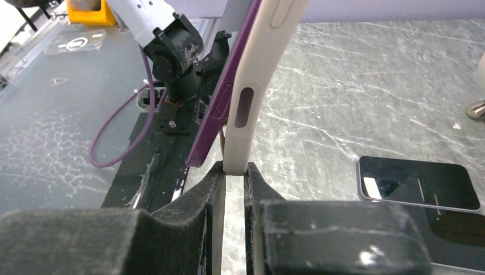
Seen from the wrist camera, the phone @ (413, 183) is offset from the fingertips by 9.4 in right.
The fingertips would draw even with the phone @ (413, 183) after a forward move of 3.6 in.
